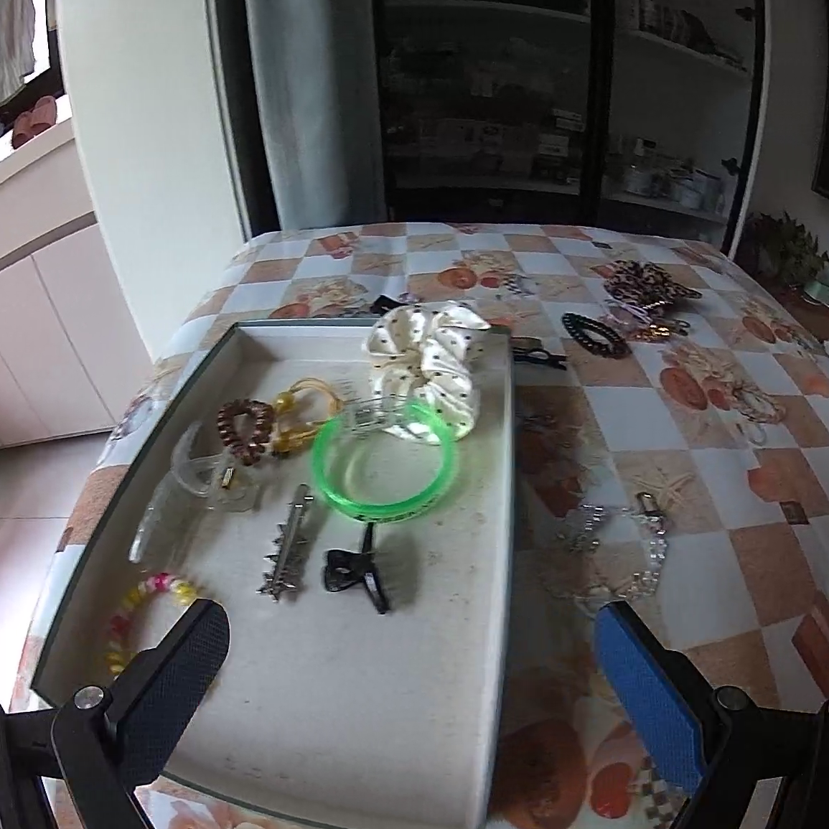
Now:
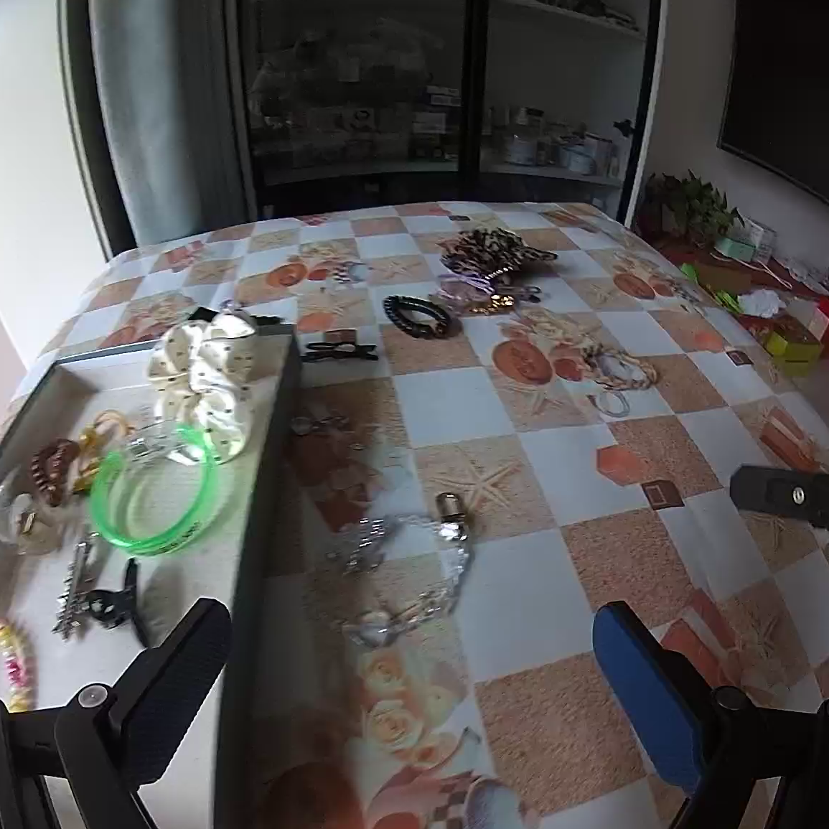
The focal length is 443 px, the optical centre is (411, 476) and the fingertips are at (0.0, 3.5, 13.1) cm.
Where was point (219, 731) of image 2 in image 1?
[499, 688]
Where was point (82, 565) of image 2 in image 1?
[297, 526]
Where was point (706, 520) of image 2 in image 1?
[824, 537]
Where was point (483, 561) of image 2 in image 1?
[675, 552]
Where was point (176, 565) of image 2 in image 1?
[408, 534]
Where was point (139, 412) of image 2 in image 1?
[340, 385]
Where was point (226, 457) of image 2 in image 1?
[451, 438]
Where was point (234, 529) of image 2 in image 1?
[469, 504]
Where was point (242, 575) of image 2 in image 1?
[512, 546]
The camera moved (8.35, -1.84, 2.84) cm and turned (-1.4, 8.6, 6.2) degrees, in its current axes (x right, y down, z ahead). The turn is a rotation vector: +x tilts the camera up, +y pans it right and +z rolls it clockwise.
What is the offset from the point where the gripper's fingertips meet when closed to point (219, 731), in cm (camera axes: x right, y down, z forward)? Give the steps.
Same point in image 1: (499, 688)
Lens distortion: too large to triangulate
Depth by eye: about 12.4 cm
Right of the camera: about -6.6 cm
Down from the camera: about 8.8 cm
Offset = (right, down, depth) - fingertips = (-6.6, 8.8, 12.4) - (0.0, 3.5, 13.1) = (-6.6, 5.3, -0.7) cm
Is that point where the fingertips would close? no
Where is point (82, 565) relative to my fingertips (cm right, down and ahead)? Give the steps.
Same point in image 1: (297, 526)
Lens distortion: too large to triangulate
Depth by eye: about 18.2 cm
Right of the camera: about -17.3 cm
Down from the camera: about 4.7 cm
Offset = (right, down, depth) - fingertips = (-17.3, 4.7, 18.2) - (0.0, 3.5, 13.1) = (-17.3, 1.2, 5.1) cm
Is that point where the fingertips would close? no
